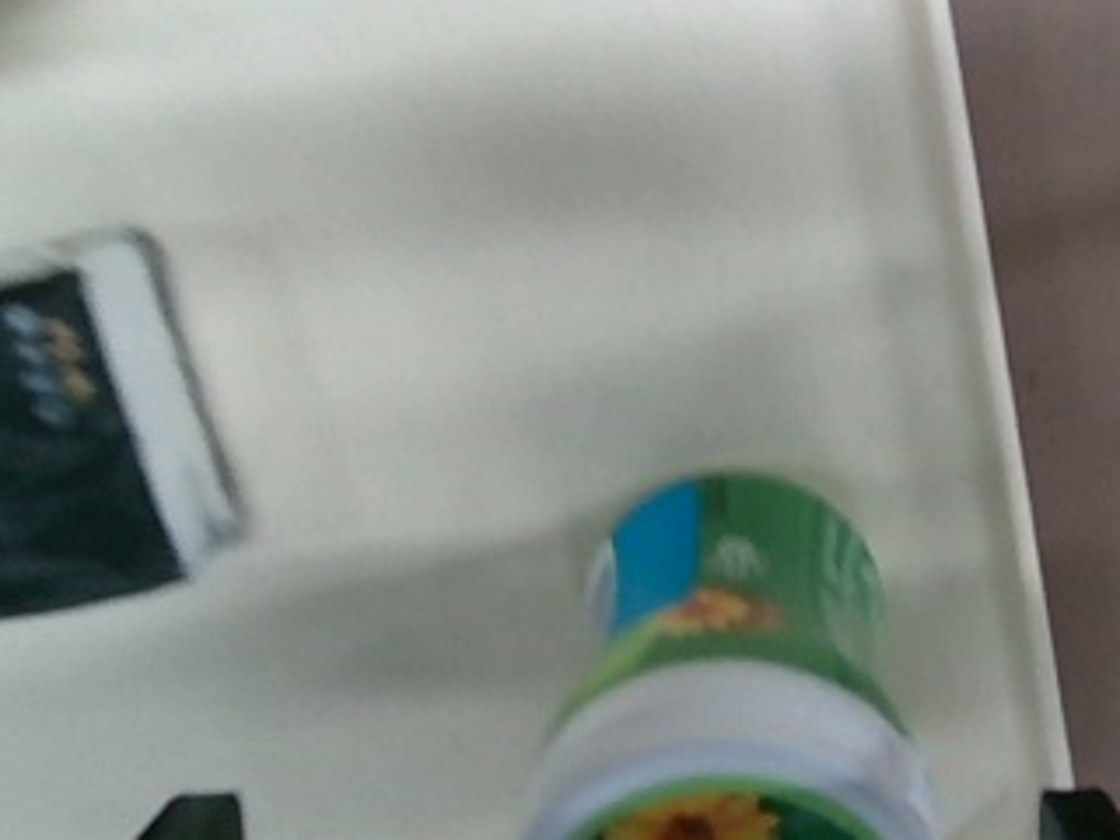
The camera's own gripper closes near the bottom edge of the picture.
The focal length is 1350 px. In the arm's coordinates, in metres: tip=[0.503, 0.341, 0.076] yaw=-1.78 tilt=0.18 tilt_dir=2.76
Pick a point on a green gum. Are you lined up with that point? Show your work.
Green gum: pixel (729, 796)
Spot straight below the gripper: (656, 799)
Gap right in the image ~ 0.009 m
Gap up in the image ~ 0.001 m
Image right, in the arm's axes = (cos(yaw), sin(yaw)) = (cos(-1.78), sin(-1.78)) = (-0.208, -0.978)
Image up, in the arm's axes = (-sin(yaw), cos(yaw)) = (0.978, -0.208)
Move = gap right * image right + gap up * image up = 0.009 * (-0.208, -0.978) + 0.001 * (0.978, -0.208) = (-0.001, -0.009) m
Goal = tip + move = (0.503, 0.341) + (-0.001, -0.009) = (0.502, 0.332) m
Distance to move = sqrt((-0.001)**2 + (-0.009)**2) = 0.009 m
Lined up (within 0.02 m)? 0.009 < 0.02, so yes
